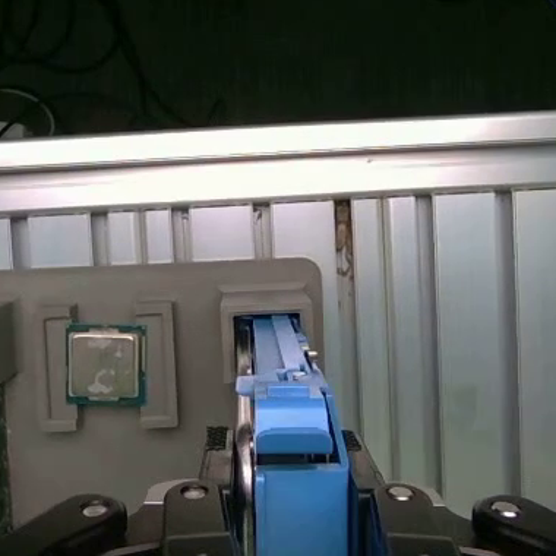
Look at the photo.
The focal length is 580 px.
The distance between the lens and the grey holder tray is 27.8 cm.
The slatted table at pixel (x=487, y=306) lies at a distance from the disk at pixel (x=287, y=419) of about 19.0 cm.
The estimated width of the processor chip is 3.7 cm.
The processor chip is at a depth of 26.6 cm.
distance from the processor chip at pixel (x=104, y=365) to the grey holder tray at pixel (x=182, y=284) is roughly 5.1 cm
